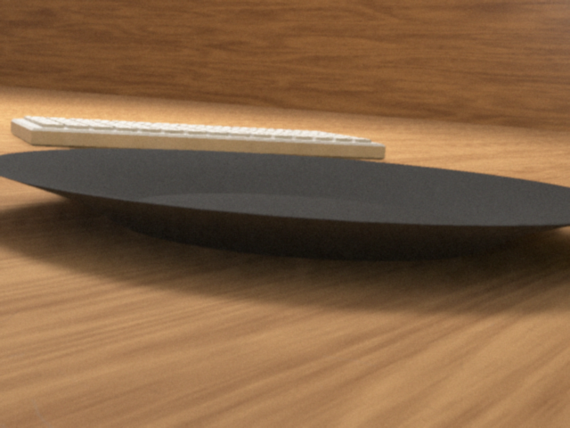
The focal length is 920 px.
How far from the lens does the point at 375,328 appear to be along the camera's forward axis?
0.696 ft

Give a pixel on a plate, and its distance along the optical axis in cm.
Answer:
(297, 197), 43.3 cm

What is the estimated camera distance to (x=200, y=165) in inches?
17.91

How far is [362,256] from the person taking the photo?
0.962 ft

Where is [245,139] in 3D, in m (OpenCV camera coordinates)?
(-0.032, -0.061, 0.749)

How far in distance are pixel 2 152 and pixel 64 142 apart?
0.079 metres

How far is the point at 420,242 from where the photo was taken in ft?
0.932

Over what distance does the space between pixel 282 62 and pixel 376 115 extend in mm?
392

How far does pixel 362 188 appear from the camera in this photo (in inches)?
17.62

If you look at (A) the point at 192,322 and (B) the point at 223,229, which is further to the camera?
(B) the point at 223,229

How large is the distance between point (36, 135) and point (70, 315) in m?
0.504

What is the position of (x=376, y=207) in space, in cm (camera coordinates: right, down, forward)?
(4.1, -0.3, 41.5)

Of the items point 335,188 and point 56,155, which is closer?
point 56,155

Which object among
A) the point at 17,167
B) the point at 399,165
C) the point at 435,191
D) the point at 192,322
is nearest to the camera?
the point at 192,322

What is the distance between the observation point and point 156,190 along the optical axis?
40.8 centimetres

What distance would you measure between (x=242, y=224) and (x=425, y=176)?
0.210m

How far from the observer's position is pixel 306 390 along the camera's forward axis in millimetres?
165

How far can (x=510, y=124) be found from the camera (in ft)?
8.698
